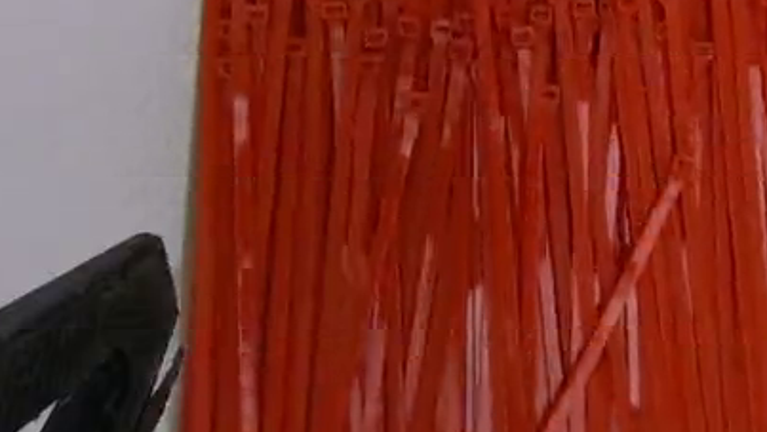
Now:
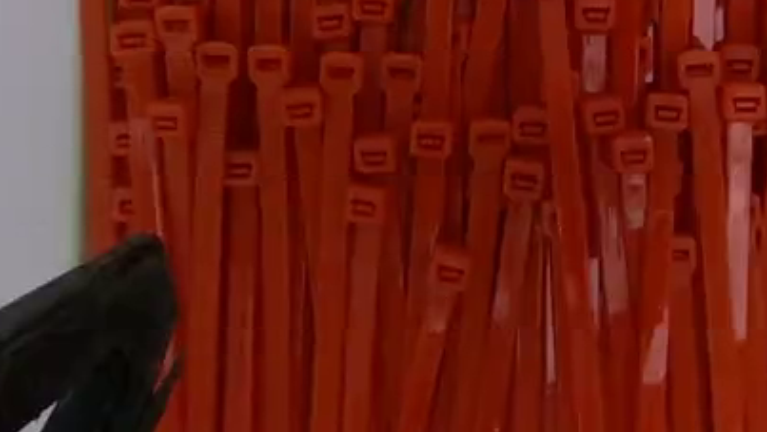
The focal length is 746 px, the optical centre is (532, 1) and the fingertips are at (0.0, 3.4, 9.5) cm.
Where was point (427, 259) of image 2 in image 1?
[405, 95]
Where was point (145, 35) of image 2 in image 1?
out of view
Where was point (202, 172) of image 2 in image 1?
[273, 46]
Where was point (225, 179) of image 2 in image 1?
[286, 51]
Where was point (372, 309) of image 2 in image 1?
[371, 127]
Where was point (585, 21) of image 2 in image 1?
out of view
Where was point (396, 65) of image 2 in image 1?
out of view
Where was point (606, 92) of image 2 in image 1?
[507, 5]
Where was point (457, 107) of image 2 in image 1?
[424, 12]
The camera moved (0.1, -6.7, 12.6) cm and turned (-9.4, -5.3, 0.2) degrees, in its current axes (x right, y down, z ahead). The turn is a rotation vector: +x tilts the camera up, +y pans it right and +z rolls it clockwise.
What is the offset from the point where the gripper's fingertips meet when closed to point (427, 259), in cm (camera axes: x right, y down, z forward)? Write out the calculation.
Match in image 1: (405, 95)
Lens distortion: small
Without the rotation = (405, 95) rotated by (9.4, 5.3, -0.2) degrees = (476, -28)
Disparity in y = -28 - 259 = -287 px
Pixels from centre = -28 - 1 = -29 px
Depth = (focal length · move down - pixels from centre · move ahead) / disparity = (746 · (-6.7) - (-29) · 12.6) / (-287) = (-4998.2 - (-365.4)) / (-287) = -4632.8 / (-287) = 16.1 cm
Right of the camera = (x - centre x) · depth / focal length = (427 - 532) · 16.1 / 746 = -2.3 cm
Down from the camera = (y - centre y) · depth / focal length = (259 - 1) · 16.1 / 746 = 5.6 cm
From the fingertips = (right, down, depth) - fingertips = (-2.3, 5.6, 16.1) - (0.0, 3.4, 9.5) = (-2.3, 2.2, 6.6) cm
Would the fingertips close on that exact spot? no
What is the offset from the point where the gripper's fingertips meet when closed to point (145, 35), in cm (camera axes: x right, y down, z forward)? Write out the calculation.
Match in image 1: out of view, so can't triangulate
Estimated depth ≈ 16.2 cm
Right of the camera = (x - centre x) · depth / focal length = (145 - 532) · 16.2 / 746 = -8.4 cm
Down from the camera = (y - centre y) · depth / focal length = (35 - 1) · 16.2 / 746 = 0.7 cm
From the fingertips = (right, down, depth) - fingertips = (-8.4, 0.7, 16.2) - (0.0, 3.4, 9.5) = (-8.4, -2.7, 6.7) cm
Would the fingertips close on that exact spot? no
